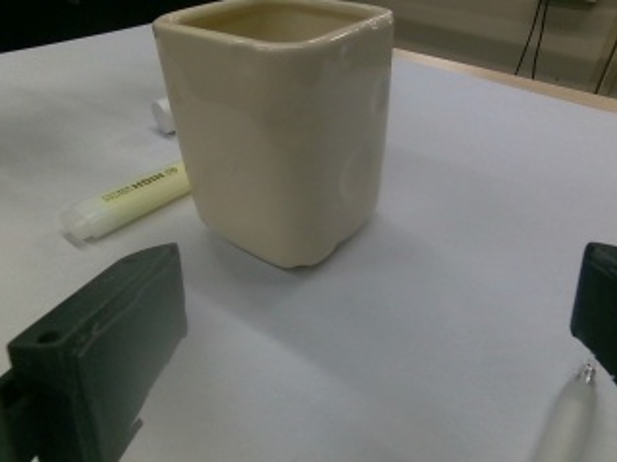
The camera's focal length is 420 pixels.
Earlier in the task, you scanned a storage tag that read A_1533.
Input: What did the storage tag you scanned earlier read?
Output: A_1533
Input: Tell me if the point located at (130, 197) is farther away than the cup located at (280, 124). (Y/N)
Output: Y
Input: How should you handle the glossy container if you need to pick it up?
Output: Grip it gently but firmly, since its smooth, glossy surface could slip and it may chip if dropped.
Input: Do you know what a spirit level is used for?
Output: A spirit level is used to check whether a surface is perfectly horizontal or vertical.
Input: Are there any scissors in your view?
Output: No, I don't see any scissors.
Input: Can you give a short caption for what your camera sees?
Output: Desk items in front of a gripper
